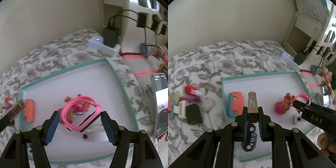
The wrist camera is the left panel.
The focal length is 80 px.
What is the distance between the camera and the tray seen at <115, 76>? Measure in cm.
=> 19.0 centimeters
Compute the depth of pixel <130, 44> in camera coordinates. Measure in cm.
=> 24.2 centimeters
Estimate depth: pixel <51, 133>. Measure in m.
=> 0.073 meters
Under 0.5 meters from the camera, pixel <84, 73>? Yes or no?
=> yes
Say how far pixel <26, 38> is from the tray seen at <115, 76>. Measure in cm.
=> 50.4 centimeters
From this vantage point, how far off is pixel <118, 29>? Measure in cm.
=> 18.5 centimeters
